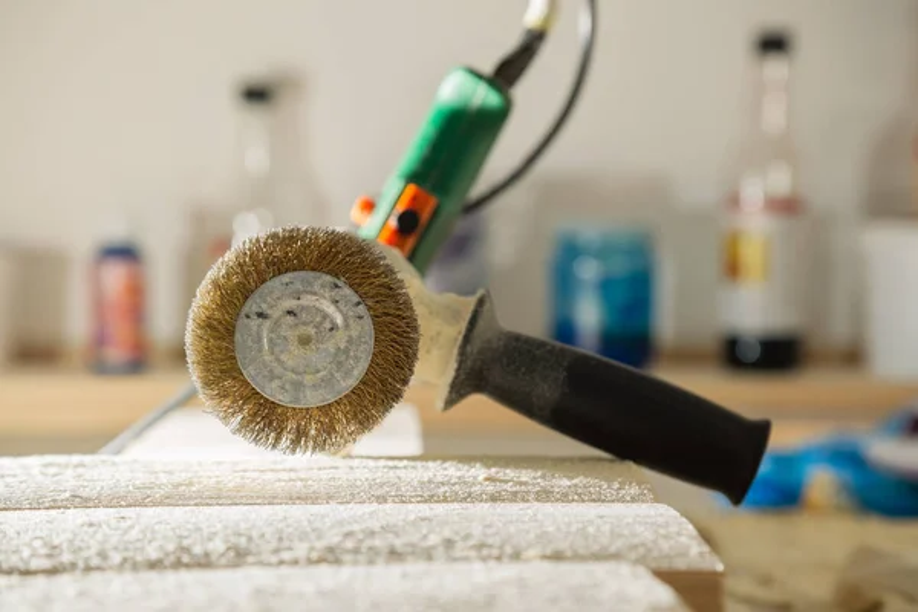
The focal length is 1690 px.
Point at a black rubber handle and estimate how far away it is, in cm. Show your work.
Pixel: (609, 406)
Opposite edges: (462, 348), (756, 464)
Size in the image = sqrt((756 - 462)^2 + (464 - 348)^2) = 316 px
Physical size: about 13.6 cm
Depth = focal length * physical size / size in the image = 1690 * 13.6 / 316 = 72.7 cm
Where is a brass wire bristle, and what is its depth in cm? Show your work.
Pixel: (231, 377)
Opposite edges: (192, 371), (412, 306)
Size in the image = sqrt((412 - 192)^2 + (371 - 306)^2) = 229 px
Physical size: about 9.3 cm
Depth = focal length * physical size / size in the image = 1690 * 9.3 / 229 = 68.6 cm
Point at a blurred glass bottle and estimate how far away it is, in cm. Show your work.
Pixel: (764, 230)
Opposite edges: (761, 367), (773, 31)
Size in the image = sqrt((773 - 761)^2 + (367 - 31)^2) = 336 px
Physical size: about 29.6 cm
Depth = focal length * physical size / size in the image = 1690 * 29.6 / 336 = 148.9 cm
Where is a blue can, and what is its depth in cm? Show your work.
Pixel: (605, 291)
Opposite edges: (592, 227), (617, 360)
Size in the image = sqrt((617 - 592)^2 + (360 - 227)^2) = 135 px
Physical size: about 11.9 cm
Depth = focal length * physical size / size in the image = 1690 * 11.9 / 135 = 149.0 cm
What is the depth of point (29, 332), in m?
1.608
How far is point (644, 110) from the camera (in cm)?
160.2
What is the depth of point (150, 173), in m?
1.591
